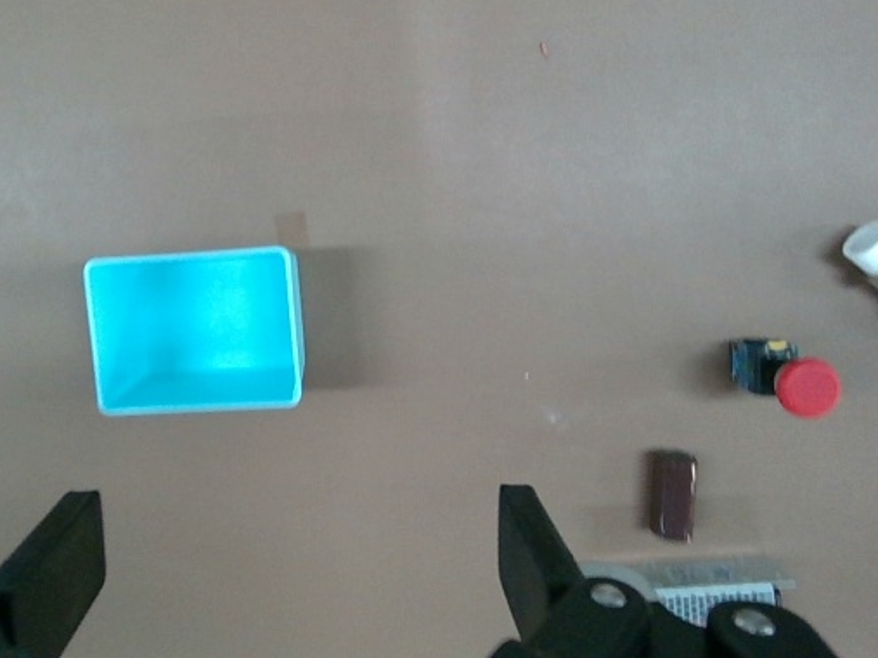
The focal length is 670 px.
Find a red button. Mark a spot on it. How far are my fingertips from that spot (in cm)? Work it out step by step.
Where the fingertips would meet: at (304, 503), depth ≈ 16.4 cm
Red button: at (809, 385), depth ≈ 42.6 cm
Forward = object depth - fingertip depth = 42.6 - 16.4 = 26.2 cm
Right of the fingertips ≈ 30.7 cm
Down from the fingertips ≈ 2.4 cm
Distance = sqrt(forward^2 + right^2 + down^2) = sqrt(26.2^2 + 30.7^2 + 2.4^2) = 40.4 cm
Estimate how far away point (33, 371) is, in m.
0.54
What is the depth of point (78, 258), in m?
0.53
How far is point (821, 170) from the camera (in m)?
0.48
